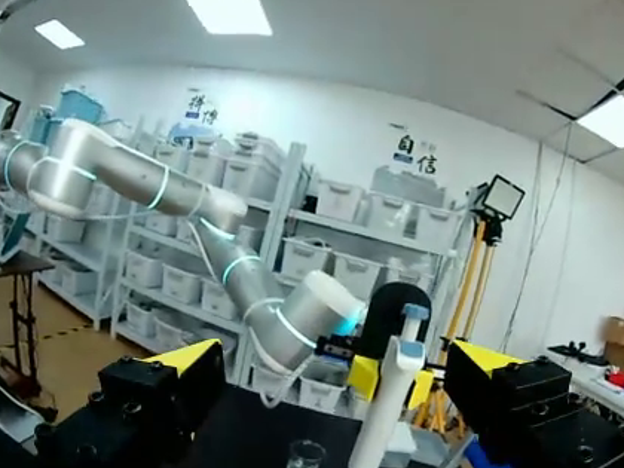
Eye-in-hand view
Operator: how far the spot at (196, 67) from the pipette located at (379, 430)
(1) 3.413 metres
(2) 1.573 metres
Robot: 1
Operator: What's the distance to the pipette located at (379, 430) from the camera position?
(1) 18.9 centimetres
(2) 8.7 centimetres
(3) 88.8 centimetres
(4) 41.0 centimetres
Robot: 1
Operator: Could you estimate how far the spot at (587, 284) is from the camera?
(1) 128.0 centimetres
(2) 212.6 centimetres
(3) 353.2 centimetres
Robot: 2
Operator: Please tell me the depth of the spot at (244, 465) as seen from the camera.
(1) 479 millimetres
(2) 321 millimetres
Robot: 1
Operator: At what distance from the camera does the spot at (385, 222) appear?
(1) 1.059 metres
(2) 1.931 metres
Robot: 2
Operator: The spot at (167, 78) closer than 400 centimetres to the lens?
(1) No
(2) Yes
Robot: 2
